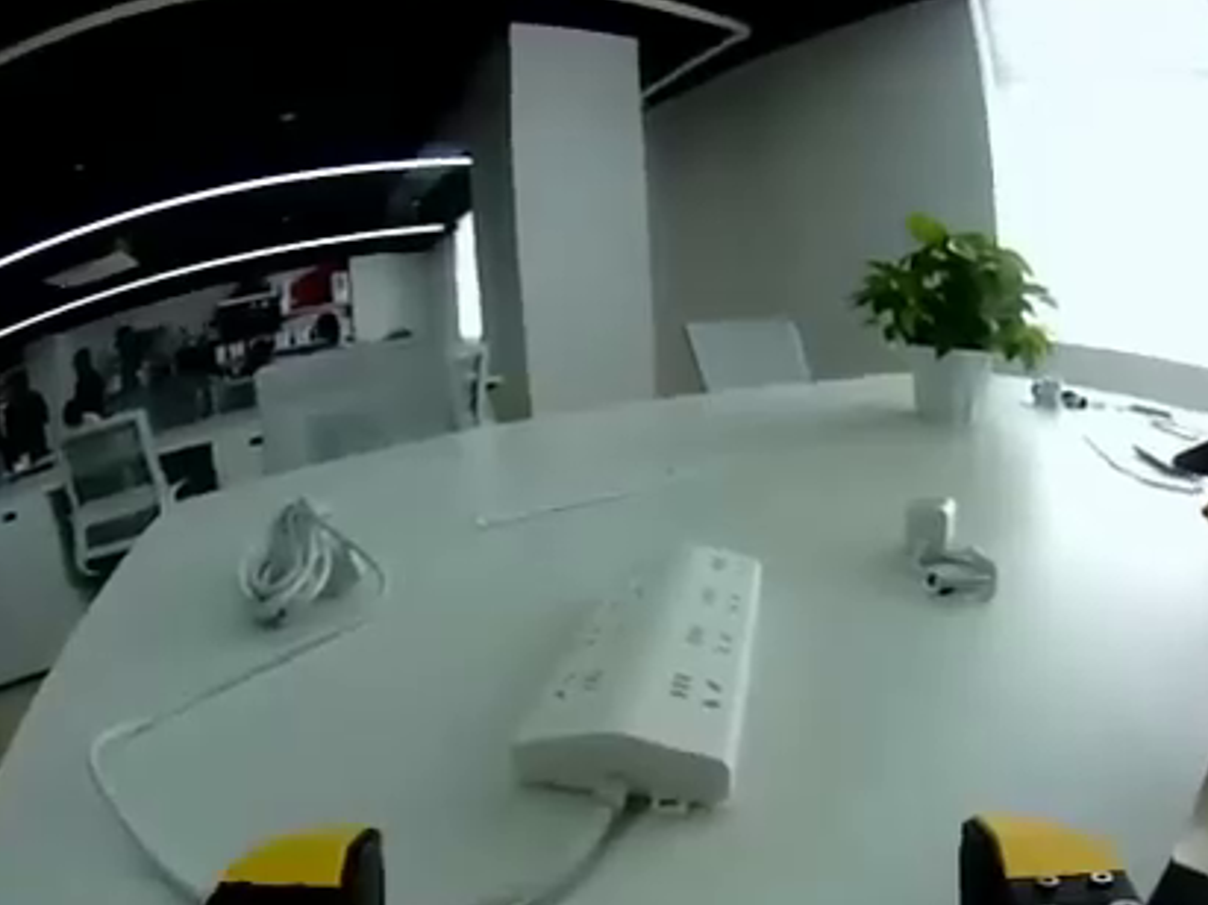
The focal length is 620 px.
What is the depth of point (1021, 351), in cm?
89.7
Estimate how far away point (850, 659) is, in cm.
32.8
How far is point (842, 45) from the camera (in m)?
2.223
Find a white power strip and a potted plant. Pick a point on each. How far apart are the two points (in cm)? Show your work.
White power strip: pixel (639, 715), depth ≈ 24.3 cm
Potted plant: pixel (959, 298), depth ≈ 86.7 cm
Difference across the image ≈ 68.1 cm
Depth difference = 86.7 - 24.3 = 62.4 cm
Total distance = √(difference across the image² + depth difference²) = √(68.1² + 62.4²) = 92.4 cm
